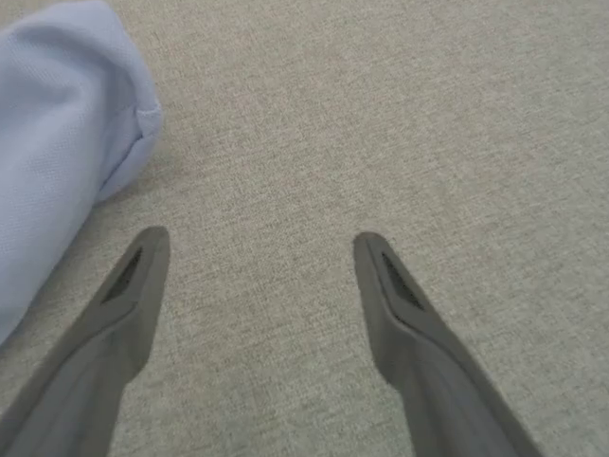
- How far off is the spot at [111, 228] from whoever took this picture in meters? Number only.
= 0.165
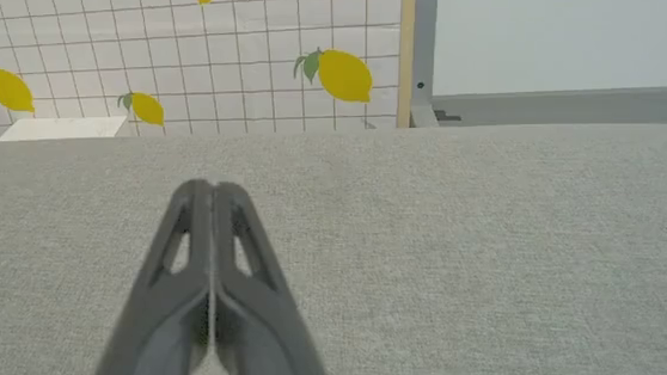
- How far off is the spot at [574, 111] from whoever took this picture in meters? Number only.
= 1.180
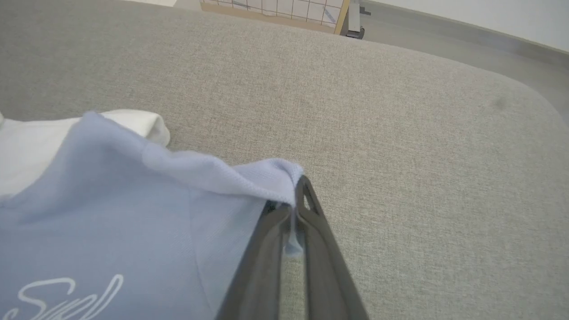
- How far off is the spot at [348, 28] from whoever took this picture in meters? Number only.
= 0.723
